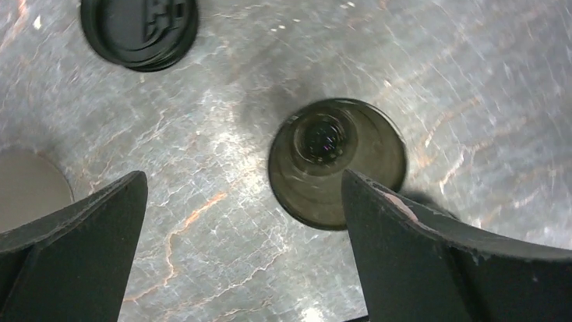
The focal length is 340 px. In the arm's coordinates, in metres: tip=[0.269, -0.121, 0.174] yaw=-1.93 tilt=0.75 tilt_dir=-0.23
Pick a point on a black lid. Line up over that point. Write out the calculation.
Black lid: pixel (139, 9)
Where the gripper would land: (266, 131)
Gap right in the image ~ -0.099 m
Gap up in the image ~ 0.102 m
Image right, in the arm's axes = (cos(yaw), sin(yaw)) = (cos(-1.93), sin(-1.93)) = (-0.352, -0.936)
Image up, in the arm's axes = (-sin(yaw), cos(yaw)) = (0.936, -0.352)
Move = gap right * image right + gap up * image up = -0.099 * (-0.352, -0.936) + 0.102 * (0.936, -0.352) = (0.130, 0.057) m
Target = tip + move = (0.269, -0.121) + (0.130, 0.057) = (0.399, -0.064) m
Distance to move = sqrt(0.130**2 + 0.057**2) = 0.142 m
Lined up before moving (within 0.02 m)? 0.142 >= 0.02, so no
